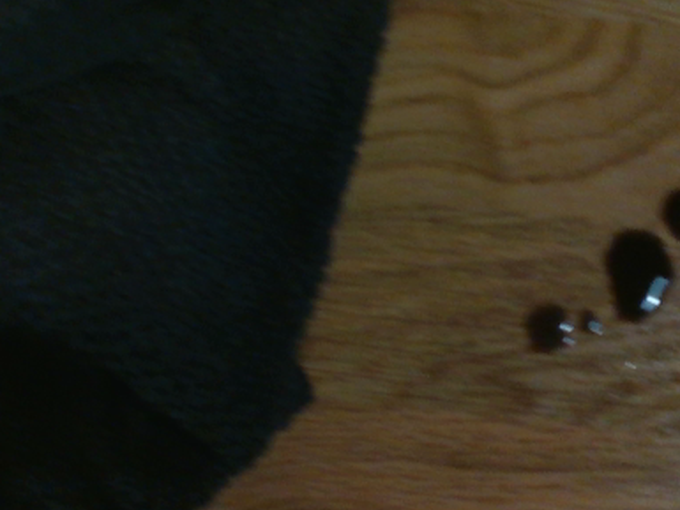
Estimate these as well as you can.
- How far away from the viewer does the spill at (x=640, y=270) sit, in inches?
- Approx. 10.3 inches
- In this picture, how far from the camera is the surface at (x=633, y=27), in inches?
- Approx. 10.6 inches
- So is the surface at (x=589, y=129) further from the camera than 4.5 inches, would you say?
- Yes
- What is the depth value of the surface at (x=230, y=461), in inches?
- Approx. 9.2 inches
- What's the distance to the surface at (x=497, y=502) from the camera position, in inches?
- Approx. 10.1 inches
- What distance is the surface at (x=345, y=135) from the camera at, in inches?
- Approx. 9.6 inches
- Looking at this photo, what's the depth of the surface at (x=80, y=424), in inches?
- Approx. 8.9 inches
